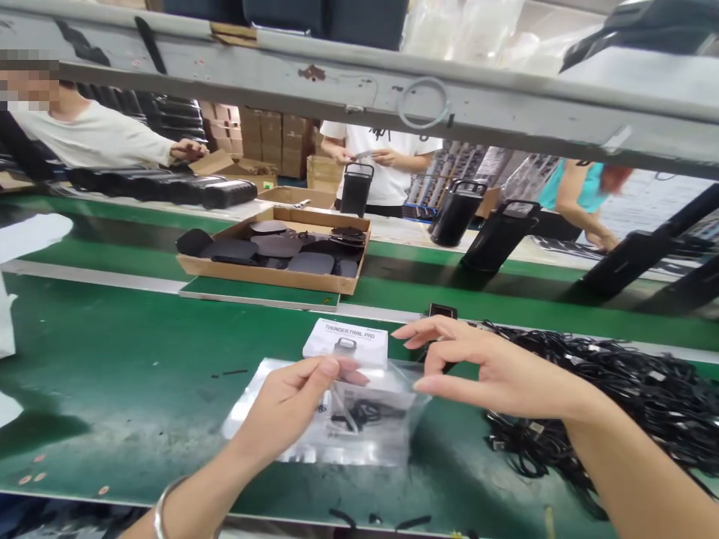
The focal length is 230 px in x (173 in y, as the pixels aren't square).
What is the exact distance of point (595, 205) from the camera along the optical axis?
100.5 cm

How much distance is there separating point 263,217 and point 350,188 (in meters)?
0.339

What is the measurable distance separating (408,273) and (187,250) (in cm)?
73.5

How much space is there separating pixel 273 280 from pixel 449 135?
1.937ft

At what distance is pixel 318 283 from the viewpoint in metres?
0.454

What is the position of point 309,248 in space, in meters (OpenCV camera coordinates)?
(-0.112, -0.064, 0.542)

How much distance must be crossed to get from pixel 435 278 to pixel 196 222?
902mm

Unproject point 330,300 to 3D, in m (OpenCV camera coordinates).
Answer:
(-0.056, 0.082, 0.463)

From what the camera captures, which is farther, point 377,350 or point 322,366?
point 377,350

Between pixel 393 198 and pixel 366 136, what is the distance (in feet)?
1.034

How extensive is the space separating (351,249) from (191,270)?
12.93 inches

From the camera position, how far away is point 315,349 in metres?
0.356

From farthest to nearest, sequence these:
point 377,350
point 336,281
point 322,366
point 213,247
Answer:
point 213,247 > point 336,281 > point 377,350 > point 322,366

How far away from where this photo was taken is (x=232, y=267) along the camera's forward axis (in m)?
0.448

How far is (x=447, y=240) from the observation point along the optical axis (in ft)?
2.741

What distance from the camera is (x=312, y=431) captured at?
27.2cm

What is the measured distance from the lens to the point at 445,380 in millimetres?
166

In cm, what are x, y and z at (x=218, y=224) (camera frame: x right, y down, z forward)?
(-48.2, -20.7, 82.9)

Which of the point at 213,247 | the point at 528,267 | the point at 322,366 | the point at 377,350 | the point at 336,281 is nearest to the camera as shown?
the point at 322,366

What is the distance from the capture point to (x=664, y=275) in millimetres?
904

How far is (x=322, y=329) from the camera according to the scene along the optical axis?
0.397 m

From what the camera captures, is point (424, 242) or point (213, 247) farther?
point (424, 242)

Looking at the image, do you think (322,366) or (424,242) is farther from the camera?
(424,242)
